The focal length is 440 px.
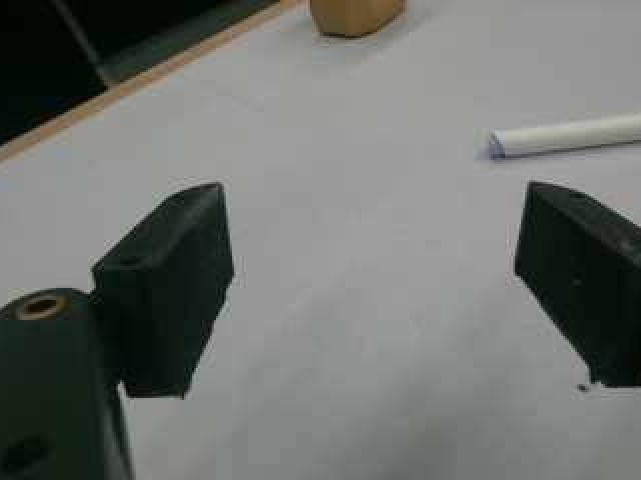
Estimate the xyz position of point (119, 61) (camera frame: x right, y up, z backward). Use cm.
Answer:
(-69.6, 62.3, -155.9)

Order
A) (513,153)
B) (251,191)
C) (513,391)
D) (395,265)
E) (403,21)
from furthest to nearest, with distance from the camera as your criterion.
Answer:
(403,21), (251,191), (513,153), (395,265), (513,391)

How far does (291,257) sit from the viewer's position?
0.206 metres

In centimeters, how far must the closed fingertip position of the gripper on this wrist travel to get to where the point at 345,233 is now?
10.0

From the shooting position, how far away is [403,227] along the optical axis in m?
0.199

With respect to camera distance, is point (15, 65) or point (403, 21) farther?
point (15, 65)

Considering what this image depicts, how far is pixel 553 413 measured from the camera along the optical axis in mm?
128

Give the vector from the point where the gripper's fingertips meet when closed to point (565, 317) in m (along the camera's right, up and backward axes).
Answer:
(0.040, -0.021, 0.018)

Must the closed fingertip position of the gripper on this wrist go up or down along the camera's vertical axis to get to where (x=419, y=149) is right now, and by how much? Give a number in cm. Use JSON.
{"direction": "up", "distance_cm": 4.6}

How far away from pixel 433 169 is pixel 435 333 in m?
0.097

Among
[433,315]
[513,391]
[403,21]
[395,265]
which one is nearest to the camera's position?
[513,391]

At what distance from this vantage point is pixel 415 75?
0.973 feet

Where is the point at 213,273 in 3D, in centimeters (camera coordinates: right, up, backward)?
(-2.4, -0.8, -10.2)

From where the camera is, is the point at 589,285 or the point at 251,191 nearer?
the point at 589,285

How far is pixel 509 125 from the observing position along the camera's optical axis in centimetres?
23.2

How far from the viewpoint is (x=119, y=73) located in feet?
5.138

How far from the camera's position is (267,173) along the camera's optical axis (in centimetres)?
25.9

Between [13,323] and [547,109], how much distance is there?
0.828ft

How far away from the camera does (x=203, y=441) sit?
155 millimetres

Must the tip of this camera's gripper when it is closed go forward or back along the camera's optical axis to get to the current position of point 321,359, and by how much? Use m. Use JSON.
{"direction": "forward", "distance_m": 0.057}

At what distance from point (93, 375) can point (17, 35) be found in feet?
5.435

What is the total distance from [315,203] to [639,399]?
159 millimetres

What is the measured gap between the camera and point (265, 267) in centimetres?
20.5

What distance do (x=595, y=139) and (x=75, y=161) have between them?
1.116 feet

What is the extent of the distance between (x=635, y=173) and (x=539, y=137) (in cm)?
4.5

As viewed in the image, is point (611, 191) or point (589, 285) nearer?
point (589, 285)

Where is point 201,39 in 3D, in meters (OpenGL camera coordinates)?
(-0.466, 0.793, -1.745)
